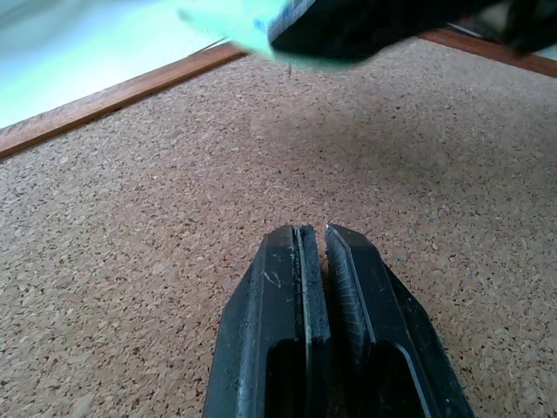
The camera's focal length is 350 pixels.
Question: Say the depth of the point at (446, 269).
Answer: It's about 10.5 cm away.

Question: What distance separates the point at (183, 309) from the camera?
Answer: Estimated at 9.7 cm.

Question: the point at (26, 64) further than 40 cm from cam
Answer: Nope

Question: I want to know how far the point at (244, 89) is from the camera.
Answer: Estimated at 17.9 cm.

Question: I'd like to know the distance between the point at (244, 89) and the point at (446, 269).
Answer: Best guess: 13.0 cm.

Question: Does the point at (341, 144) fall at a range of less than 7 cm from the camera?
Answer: Nope

